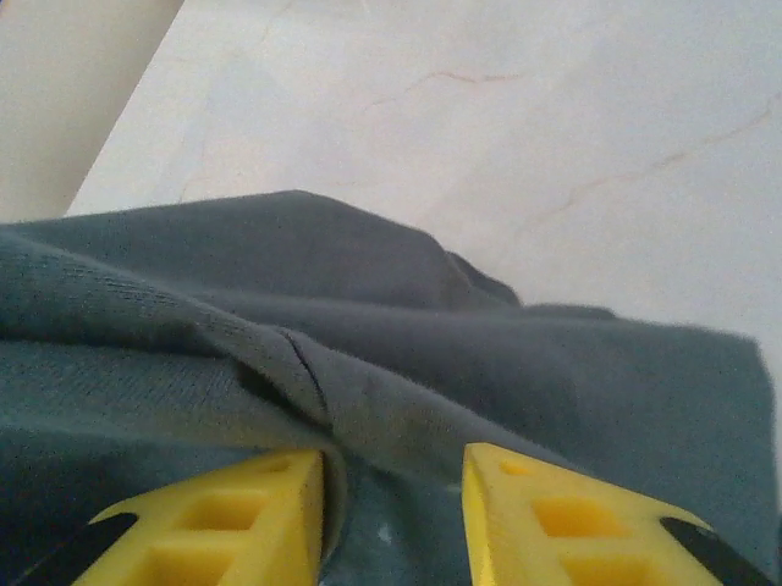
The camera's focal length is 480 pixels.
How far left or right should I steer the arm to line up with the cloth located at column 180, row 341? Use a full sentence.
Measured left/right from the fingertips, the cloth sits 3.5 centimeters to the left.
